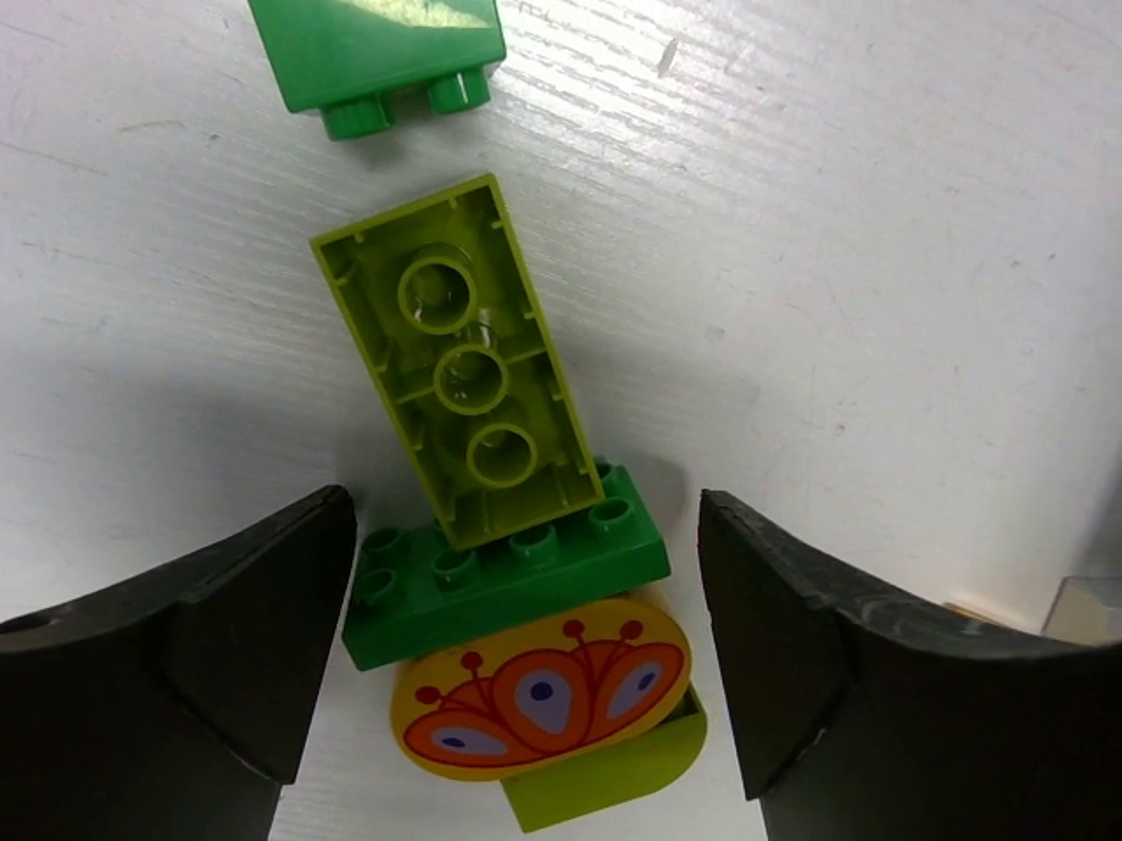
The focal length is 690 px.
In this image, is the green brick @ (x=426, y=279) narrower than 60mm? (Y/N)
Y.

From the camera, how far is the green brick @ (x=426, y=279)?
0.119m.

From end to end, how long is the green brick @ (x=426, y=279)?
0.062m.

